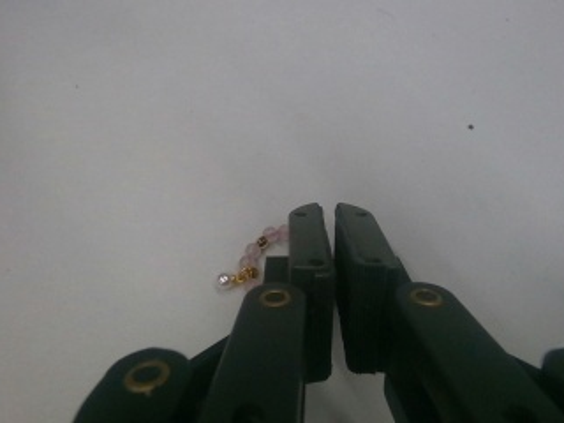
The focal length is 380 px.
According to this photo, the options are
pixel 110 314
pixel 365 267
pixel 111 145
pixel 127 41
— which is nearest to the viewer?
pixel 365 267

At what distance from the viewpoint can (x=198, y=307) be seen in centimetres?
11.0

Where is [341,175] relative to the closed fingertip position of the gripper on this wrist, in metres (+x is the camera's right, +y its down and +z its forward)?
(0.009, -0.018, 0.014)

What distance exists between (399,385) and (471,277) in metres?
0.058

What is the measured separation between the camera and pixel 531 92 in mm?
138

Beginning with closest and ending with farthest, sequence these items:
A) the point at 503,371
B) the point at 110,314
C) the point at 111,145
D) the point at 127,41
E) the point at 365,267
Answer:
the point at 503,371 < the point at 365,267 < the point at 110,314 < the point at 111,145 < the point at 127,41

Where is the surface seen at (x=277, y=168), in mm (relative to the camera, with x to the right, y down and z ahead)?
(-1, -14, 128)

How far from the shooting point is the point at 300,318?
0.061 m

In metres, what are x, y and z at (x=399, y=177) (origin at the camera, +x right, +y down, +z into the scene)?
(0.039, -0.011, 0.126)

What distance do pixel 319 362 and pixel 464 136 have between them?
0.097m

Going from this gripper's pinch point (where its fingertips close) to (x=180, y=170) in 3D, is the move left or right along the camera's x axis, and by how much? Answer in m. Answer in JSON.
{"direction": "left", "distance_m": 0.044}

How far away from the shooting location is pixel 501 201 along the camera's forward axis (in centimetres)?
12.1

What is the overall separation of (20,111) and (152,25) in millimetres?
61

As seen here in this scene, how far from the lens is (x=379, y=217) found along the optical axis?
0.120 m

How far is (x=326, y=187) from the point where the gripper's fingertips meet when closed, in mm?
19

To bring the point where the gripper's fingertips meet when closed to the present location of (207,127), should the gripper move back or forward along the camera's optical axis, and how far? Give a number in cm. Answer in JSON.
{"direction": "forward", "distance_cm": 2.3}

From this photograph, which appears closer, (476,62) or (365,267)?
(365,267)

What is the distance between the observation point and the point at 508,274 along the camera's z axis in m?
0.112

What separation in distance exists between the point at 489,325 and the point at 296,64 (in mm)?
110

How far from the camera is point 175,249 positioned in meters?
0.117

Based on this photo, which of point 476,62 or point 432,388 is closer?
point 432,388

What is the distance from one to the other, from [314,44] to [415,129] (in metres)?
0.053

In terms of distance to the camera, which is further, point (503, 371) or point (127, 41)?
point (127, 41)

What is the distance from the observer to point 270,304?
2.57 inches

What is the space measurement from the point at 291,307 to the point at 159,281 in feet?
0.205

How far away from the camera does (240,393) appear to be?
48mm

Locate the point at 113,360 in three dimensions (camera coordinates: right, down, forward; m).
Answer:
(-0.046, 0.041, 0.105)
